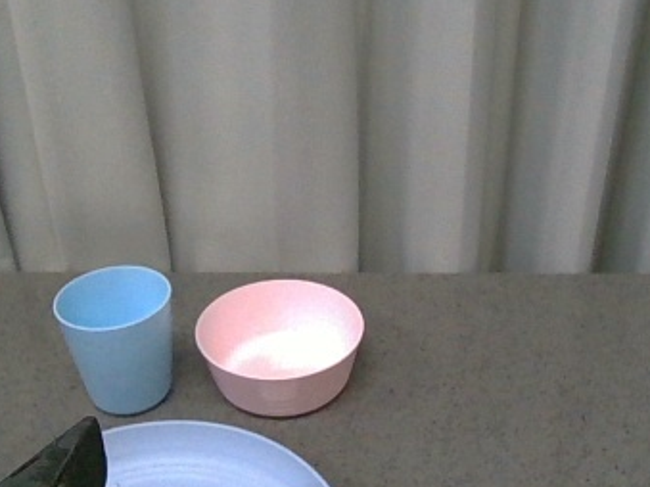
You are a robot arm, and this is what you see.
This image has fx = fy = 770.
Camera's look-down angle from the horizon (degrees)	28
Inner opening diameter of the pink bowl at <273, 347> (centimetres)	11.7
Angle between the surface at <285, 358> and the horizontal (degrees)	5
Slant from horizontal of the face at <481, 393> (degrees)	0
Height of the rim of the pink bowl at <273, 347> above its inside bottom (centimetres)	4.0
